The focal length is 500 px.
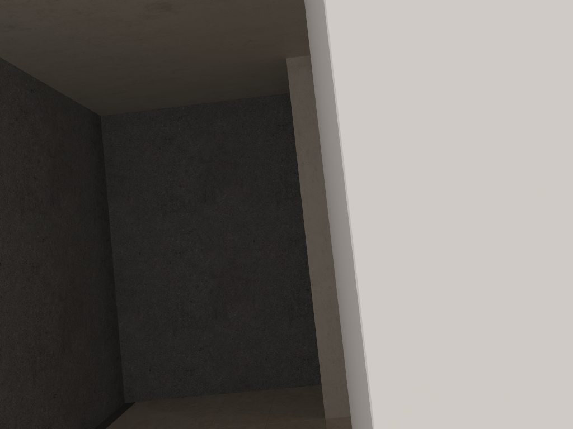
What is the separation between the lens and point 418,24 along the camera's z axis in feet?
1.45

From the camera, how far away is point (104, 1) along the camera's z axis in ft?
8.16

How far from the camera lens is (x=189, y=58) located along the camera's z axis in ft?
10.9

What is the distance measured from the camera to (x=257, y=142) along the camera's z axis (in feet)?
14.1

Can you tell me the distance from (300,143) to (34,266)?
6.23 ft

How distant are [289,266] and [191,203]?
1006 millimetres

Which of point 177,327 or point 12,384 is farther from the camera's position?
point 177,327

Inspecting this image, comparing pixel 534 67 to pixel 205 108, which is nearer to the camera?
pixel 534 67

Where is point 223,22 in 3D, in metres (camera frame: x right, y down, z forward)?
(-0.36, -1.10, 2.84)

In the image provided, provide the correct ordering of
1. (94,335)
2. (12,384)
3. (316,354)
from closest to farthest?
(12,384), (94,335), (316,354)

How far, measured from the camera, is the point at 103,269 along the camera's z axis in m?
4.10

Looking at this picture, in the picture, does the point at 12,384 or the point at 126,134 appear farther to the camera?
the point at 126,134

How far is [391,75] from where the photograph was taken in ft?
1.45

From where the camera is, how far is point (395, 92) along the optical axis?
1.45 feet

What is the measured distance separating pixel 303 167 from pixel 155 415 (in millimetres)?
2199

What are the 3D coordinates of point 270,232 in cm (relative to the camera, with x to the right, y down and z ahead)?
(-14, 15, 423)

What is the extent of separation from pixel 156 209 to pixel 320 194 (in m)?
1.62

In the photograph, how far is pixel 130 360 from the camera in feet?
13.9

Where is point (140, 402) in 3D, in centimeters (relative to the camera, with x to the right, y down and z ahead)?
(-124, 159, 419)

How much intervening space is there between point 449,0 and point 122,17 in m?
2.60

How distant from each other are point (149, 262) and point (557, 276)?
4125mm

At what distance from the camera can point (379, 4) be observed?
446mm

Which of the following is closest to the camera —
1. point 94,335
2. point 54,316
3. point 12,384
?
point 12,384
